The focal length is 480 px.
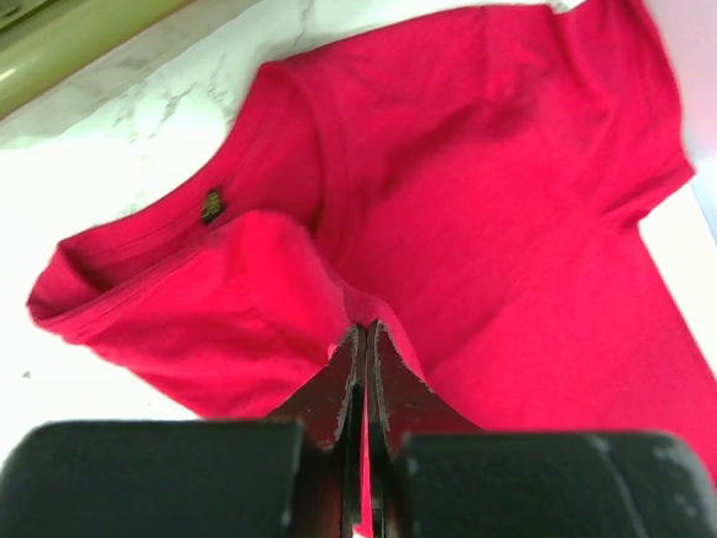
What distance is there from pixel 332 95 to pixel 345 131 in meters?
0.021

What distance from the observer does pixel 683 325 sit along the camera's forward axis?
0.401m

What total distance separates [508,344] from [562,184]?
12.1cm

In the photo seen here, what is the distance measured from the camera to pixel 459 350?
337 mm

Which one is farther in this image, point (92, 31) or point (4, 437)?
point (4, 437)

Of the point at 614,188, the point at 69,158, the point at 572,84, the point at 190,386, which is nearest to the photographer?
the point at 69,158

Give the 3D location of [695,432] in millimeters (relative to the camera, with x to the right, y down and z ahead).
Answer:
(316, 153, 433)

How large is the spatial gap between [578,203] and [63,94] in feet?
1.062

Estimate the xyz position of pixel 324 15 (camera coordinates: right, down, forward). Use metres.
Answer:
(-0.019, -0.143, 0.271)

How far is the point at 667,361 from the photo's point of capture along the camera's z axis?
40.4 centimetres

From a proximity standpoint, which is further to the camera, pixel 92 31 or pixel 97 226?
pixel 97 226

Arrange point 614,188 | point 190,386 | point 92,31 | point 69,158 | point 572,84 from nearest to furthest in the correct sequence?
1. point 92,31
2. point 69,158
3. point 190,386
4. point 572,84
5. point 614,188

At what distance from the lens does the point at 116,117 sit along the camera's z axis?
251 millimetres

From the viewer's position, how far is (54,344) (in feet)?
0.862

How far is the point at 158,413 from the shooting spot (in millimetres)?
286

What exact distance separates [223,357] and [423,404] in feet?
0.695

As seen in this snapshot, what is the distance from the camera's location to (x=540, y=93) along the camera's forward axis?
312 mm

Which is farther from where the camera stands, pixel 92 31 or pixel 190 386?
pixel 190 386

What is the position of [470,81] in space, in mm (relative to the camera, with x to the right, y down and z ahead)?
(70, -118, 300)

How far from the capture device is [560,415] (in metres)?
0.379

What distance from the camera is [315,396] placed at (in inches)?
3.57

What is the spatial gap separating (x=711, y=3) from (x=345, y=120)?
0.741 ft

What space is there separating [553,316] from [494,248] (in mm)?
78
